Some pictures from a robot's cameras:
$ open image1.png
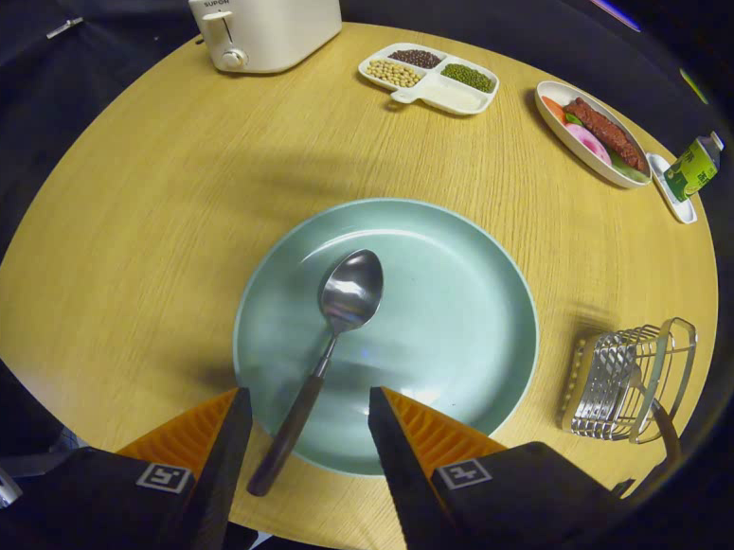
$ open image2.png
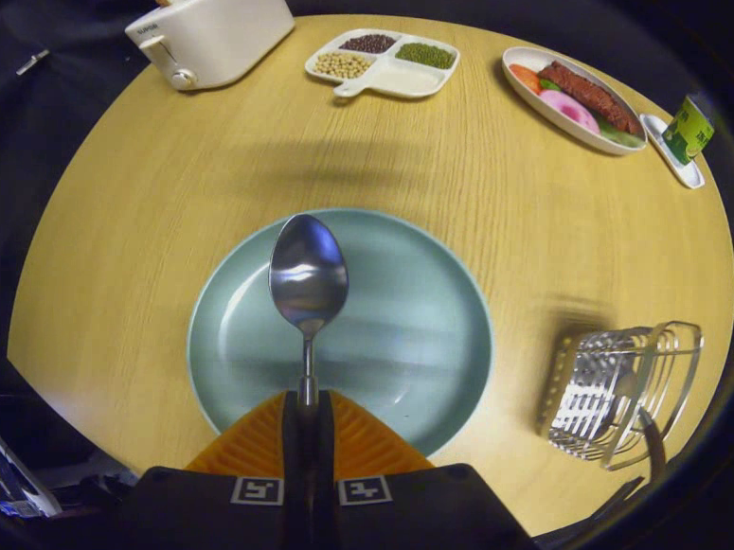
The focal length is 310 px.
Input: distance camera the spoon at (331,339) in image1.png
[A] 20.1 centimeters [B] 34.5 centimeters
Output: [A] 20.1 centimeters
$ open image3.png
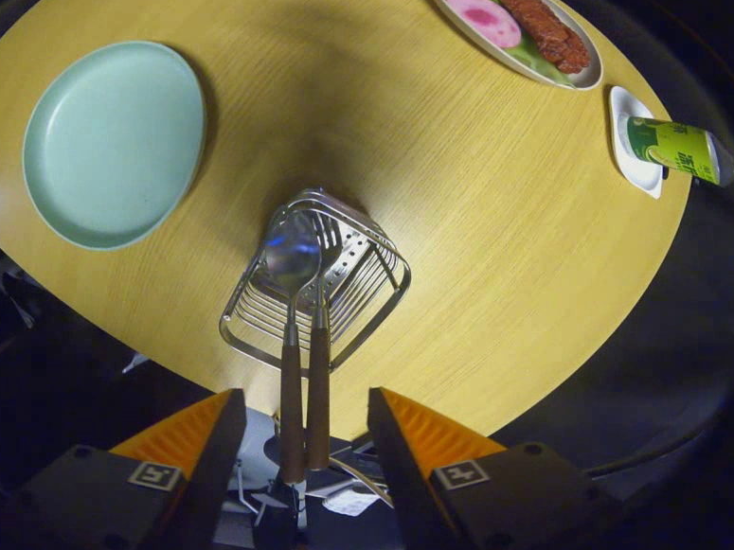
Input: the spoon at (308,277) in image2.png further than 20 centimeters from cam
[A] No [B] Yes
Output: [A] No
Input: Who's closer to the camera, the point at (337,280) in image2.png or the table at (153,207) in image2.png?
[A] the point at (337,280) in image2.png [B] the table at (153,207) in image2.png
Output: [A] the point at (337,280) in image2.png
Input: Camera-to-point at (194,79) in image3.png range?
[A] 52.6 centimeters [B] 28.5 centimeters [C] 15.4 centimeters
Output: [C] 15.4 centimeters
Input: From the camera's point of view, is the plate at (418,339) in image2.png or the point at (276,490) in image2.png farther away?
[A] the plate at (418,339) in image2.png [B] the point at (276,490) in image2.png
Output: [A] the plate at (418,339) in image2.png
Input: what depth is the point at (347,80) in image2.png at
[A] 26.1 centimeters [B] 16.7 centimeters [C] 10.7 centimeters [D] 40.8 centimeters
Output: [A] 26.1 centimeters
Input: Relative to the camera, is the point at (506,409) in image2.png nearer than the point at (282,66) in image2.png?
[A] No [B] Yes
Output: [B] Yes
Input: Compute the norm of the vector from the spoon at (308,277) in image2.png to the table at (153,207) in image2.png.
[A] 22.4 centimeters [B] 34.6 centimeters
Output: [A] 22.4 centimeters
